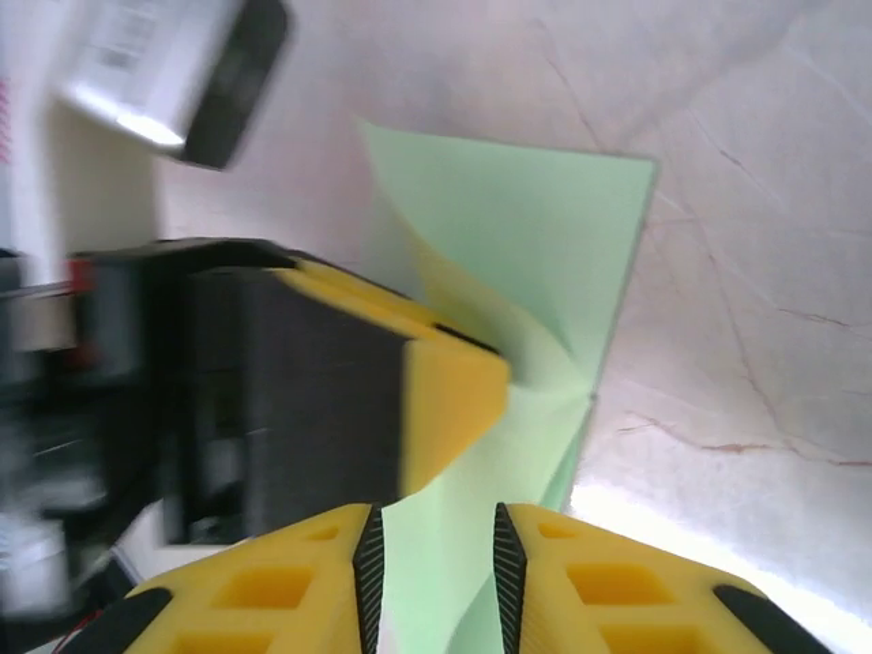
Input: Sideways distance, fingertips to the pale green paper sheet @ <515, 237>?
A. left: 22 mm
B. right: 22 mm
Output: B.
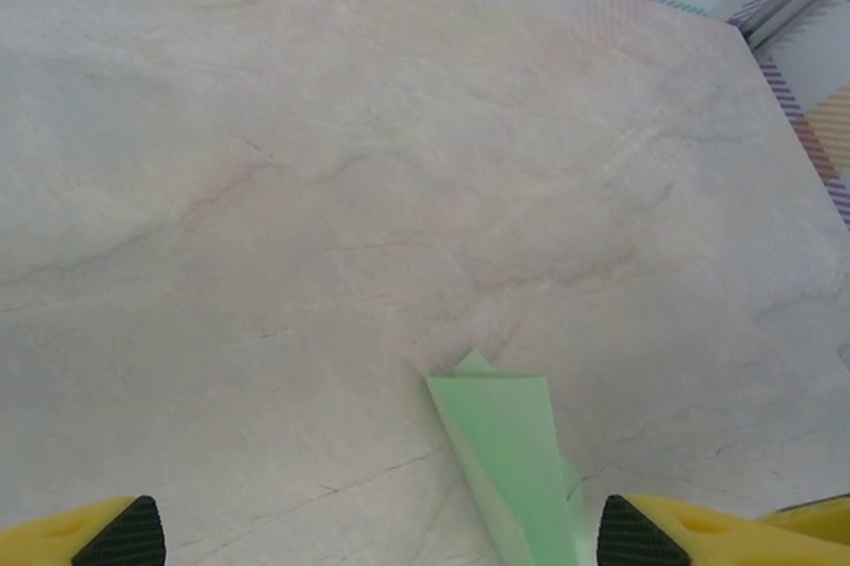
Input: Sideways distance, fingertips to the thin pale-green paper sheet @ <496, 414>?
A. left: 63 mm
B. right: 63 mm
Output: B.
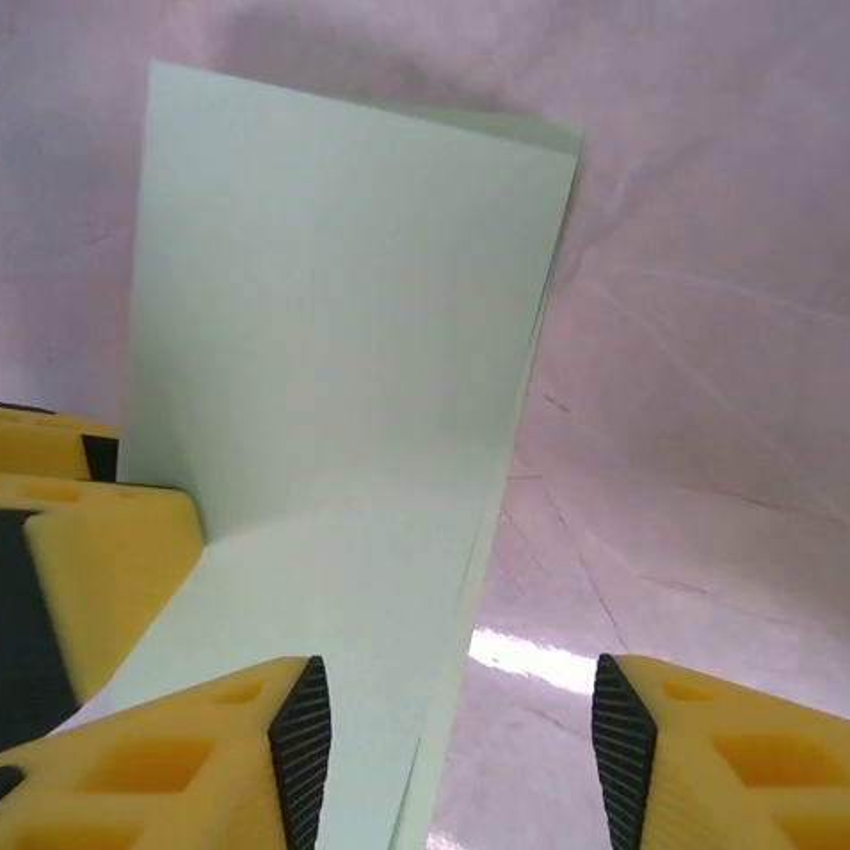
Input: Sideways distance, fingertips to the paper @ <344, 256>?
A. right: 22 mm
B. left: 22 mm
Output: B.
